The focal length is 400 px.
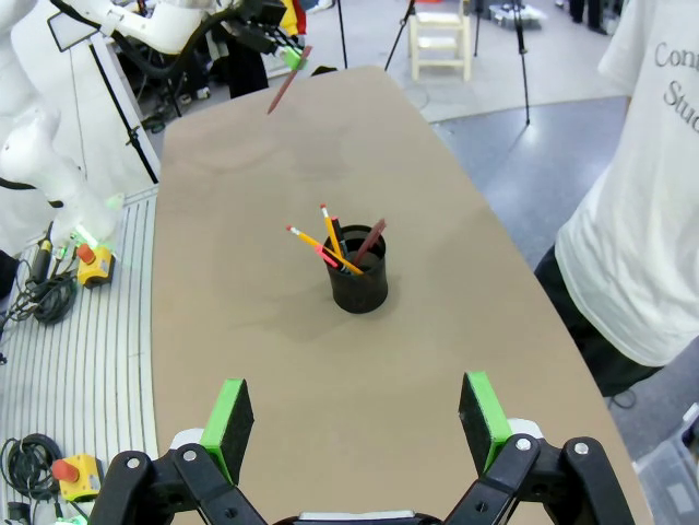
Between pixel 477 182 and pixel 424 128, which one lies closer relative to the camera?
pixel 424 128

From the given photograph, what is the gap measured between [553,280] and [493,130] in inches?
70.84

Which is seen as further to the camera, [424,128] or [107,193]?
[107,193]

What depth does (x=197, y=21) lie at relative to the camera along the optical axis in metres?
0.545

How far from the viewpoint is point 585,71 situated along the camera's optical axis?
2.653 m

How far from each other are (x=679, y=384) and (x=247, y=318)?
168.2 cm

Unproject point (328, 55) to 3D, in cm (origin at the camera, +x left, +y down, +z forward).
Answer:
(18.6, -182.2, 295.3)

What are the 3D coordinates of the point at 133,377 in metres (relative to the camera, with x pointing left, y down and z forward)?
(0.430, 0.204, 0.689)

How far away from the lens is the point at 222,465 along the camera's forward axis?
9.9 centimetres

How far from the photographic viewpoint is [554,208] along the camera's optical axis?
1.850 meters

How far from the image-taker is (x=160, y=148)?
2354mm

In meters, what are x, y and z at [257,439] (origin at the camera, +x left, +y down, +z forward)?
(0.121, 0.213, 0.477)

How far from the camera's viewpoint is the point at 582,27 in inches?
128.69

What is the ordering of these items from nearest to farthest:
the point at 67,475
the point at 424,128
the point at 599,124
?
1. the point at 67,475
2. the point at 424,128
3. the point at 599,124

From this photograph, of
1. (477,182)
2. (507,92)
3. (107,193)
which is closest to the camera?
(107,193)

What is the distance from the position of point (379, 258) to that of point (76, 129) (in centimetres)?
167.0

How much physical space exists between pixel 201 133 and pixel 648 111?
3.019ft

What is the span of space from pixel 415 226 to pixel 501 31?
11.962 ft

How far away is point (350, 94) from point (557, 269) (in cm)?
62.7

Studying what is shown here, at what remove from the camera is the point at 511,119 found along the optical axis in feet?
7.511

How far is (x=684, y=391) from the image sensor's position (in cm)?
117.0

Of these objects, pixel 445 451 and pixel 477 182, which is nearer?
pixel 445 451

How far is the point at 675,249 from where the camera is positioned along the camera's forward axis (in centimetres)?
41.9
